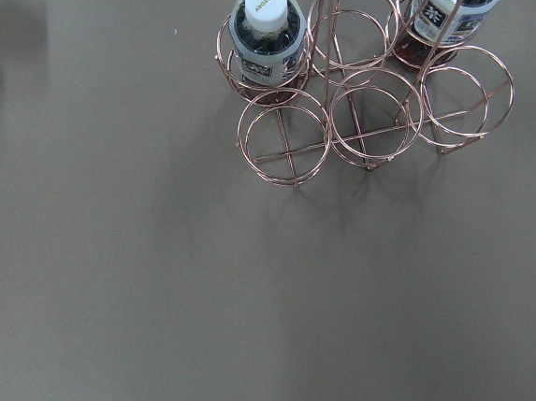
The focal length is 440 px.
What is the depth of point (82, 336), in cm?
48.4
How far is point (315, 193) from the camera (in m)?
0.502
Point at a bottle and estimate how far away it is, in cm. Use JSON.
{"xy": [267, 24], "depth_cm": 30.9}
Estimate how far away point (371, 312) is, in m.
0.488
